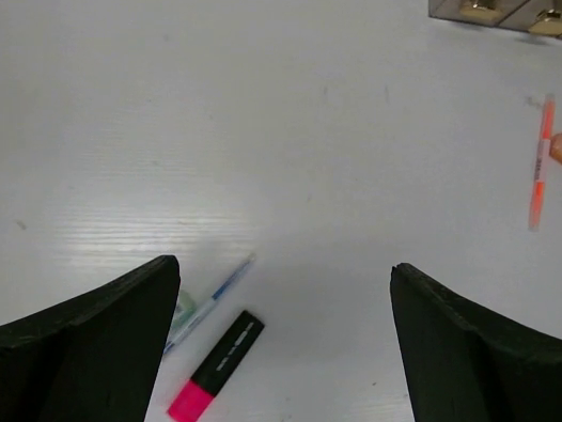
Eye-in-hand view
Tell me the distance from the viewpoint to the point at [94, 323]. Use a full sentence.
The point at [94, 323] is at a depth of 0.091 m.
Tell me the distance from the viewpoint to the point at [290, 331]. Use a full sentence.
The point at [290, 331] is at a depth of 0.378 m.
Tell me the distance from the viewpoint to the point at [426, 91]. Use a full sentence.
The point at [426, 91] is at a depth of 0.426 m.
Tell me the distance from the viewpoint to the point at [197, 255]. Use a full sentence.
The point at [197, 255] is at a depth of 0.371 m.
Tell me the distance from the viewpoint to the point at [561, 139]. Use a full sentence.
The point at [561, 139] is at a depth of 0.436 m.
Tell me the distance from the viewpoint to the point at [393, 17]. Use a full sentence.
The point at [393, 17] is at a depth of 0.428 m.
